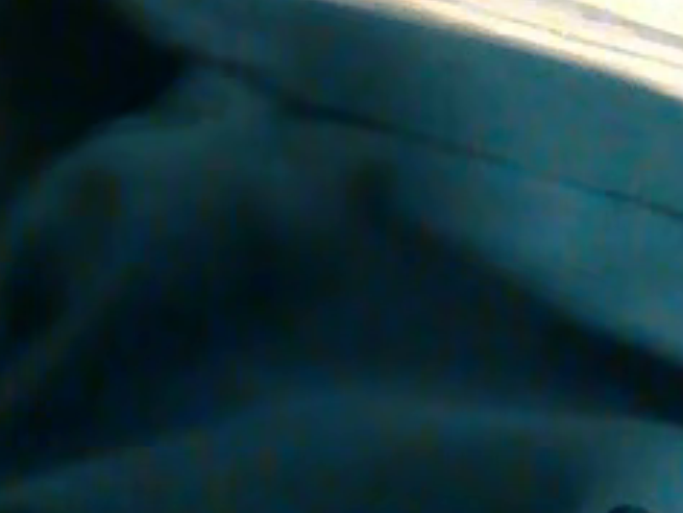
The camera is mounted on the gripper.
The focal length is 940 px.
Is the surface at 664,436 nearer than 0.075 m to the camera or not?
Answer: No
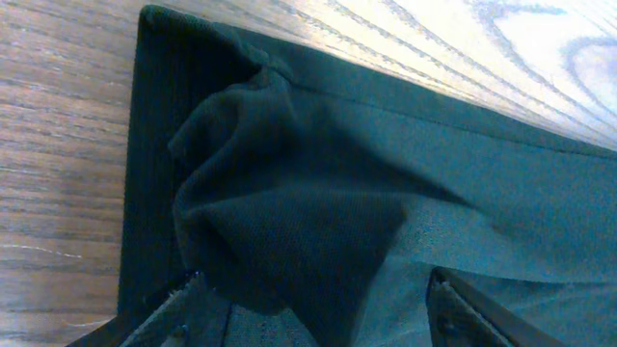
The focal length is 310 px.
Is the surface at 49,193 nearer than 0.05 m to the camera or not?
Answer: No
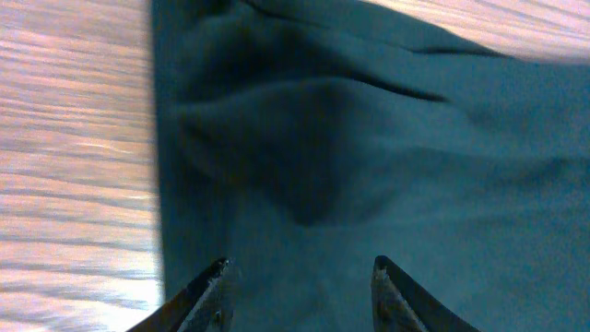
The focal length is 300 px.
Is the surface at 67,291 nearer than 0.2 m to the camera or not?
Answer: Yes
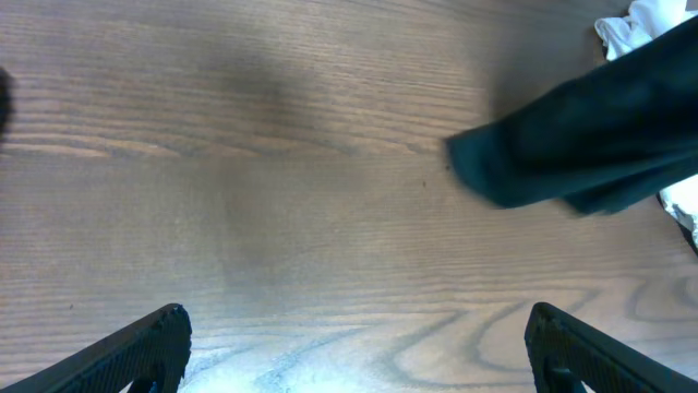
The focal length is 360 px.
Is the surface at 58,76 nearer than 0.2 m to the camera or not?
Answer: No
